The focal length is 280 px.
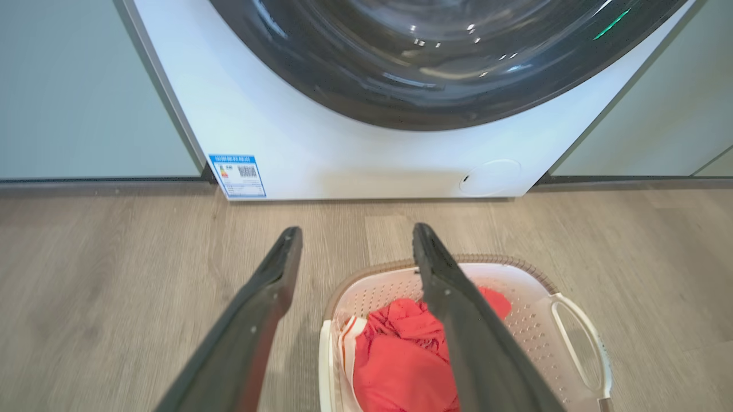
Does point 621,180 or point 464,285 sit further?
point 621,180

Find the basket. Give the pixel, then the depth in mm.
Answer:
[527, 320], 375 mm

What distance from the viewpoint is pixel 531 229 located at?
1.951 feet

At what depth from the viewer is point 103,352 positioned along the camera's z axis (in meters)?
0.39

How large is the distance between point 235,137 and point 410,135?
0.25 meters

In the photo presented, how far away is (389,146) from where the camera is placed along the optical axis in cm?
43.5

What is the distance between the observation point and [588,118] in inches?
16.88

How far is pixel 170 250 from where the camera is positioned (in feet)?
1.60

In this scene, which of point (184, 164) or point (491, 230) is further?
point (491, 230)

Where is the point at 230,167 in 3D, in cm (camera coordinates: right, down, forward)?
(-21.6, -4.8, 44.9)

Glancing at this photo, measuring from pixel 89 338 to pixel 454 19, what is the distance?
2.153 ft

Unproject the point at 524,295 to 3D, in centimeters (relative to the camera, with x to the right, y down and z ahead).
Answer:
(21.2, 13.0, 36.9)

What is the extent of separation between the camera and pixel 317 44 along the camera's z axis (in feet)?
0.93

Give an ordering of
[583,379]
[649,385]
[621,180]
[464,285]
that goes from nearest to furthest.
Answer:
[464,285] < [583,379] < [649,385] < [621,180]

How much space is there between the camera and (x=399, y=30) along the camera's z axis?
30.0 cm

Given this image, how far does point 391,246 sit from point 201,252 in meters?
0.34

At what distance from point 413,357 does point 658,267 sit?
60.8cm

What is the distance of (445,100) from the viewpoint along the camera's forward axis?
1.102ft
